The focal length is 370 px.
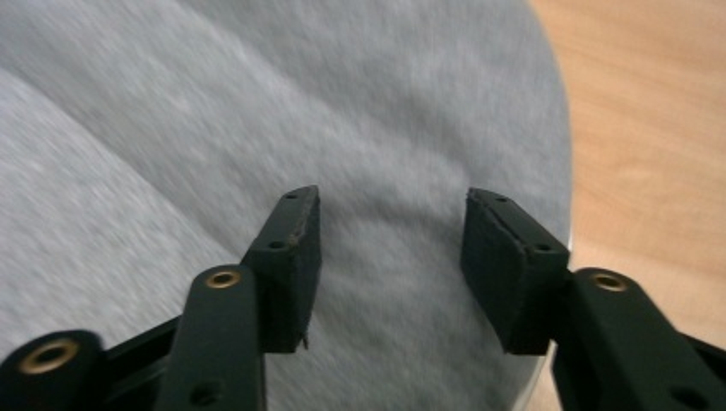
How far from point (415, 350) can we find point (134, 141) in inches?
3.88

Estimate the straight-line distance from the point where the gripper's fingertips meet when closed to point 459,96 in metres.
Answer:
0.047

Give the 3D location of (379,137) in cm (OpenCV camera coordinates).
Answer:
(0.5, -2.0, 11.2)

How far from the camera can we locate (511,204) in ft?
0.281

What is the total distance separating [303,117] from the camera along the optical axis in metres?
0.115

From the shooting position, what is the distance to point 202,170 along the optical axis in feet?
0.341

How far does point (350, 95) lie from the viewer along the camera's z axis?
12.1 centimetres

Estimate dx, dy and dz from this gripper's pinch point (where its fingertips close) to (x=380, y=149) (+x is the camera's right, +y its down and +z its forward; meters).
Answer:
(-0.003, -0.023, -0.004)

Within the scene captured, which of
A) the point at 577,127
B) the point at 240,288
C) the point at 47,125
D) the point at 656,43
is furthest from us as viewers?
the point at 656,43

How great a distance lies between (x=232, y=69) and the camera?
0.418 ft

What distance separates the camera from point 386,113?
116 millimetres

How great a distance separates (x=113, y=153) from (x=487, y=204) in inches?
4.13

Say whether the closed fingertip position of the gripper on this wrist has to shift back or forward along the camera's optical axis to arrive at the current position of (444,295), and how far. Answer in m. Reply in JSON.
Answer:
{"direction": "back", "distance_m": 0.023}

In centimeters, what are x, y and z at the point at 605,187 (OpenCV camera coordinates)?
(8.5, -0.6, 12.9)

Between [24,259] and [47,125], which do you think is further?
[47,125]

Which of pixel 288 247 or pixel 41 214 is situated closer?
pixel 288 247

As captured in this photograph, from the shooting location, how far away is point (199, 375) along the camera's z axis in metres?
0.047

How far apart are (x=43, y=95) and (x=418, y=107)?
0.398 ft

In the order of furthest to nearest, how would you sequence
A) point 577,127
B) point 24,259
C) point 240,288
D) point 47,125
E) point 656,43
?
point 656,43
point 577,127
point 47,125
point 24,259
point 240,288

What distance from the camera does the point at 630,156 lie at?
0.447 feet

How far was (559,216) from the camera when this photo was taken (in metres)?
0.105

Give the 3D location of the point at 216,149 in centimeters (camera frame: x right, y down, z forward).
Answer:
(-4.2, -1.6, 10.8)

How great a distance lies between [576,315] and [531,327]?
1.0 cm

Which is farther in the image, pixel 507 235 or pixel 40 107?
pixel 40 107

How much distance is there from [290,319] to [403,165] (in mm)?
54

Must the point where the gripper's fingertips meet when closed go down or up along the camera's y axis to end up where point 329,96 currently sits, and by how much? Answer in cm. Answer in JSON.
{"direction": "up", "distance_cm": 4.2}

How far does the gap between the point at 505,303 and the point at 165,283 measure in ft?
0.261
